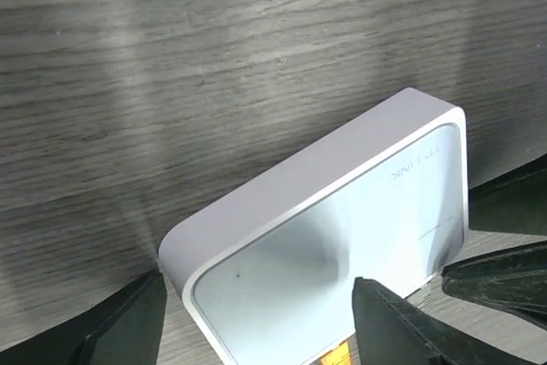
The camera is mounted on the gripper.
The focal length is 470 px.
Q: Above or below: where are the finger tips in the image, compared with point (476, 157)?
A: below
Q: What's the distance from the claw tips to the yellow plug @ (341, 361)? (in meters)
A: 0.090
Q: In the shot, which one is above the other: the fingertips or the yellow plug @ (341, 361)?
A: the fingertips
